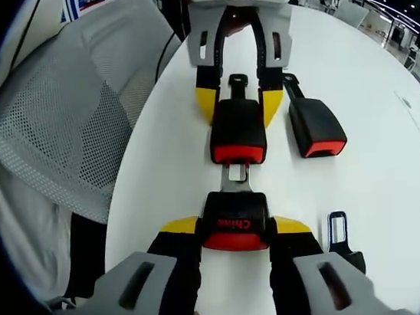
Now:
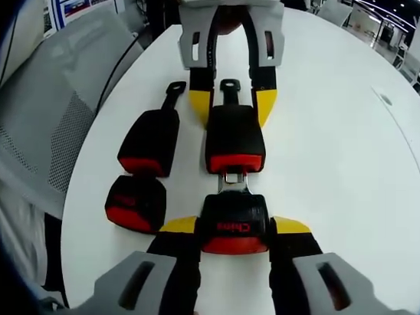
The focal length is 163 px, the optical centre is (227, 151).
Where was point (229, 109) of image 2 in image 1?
moved
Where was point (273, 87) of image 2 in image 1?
moved
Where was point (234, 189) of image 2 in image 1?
moved
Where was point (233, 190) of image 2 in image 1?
moved
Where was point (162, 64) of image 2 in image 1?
hidden
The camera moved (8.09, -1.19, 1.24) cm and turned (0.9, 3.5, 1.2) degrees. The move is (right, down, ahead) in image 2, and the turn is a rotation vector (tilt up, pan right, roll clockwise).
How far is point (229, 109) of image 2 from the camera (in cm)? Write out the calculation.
Match in image 1: it moved, so can't triangulate
Depth ≈ 15.8 cm
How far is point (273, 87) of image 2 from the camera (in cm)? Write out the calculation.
Match in image 1: it moved, so can't triangulate
Depth ≈ 14.2 cm
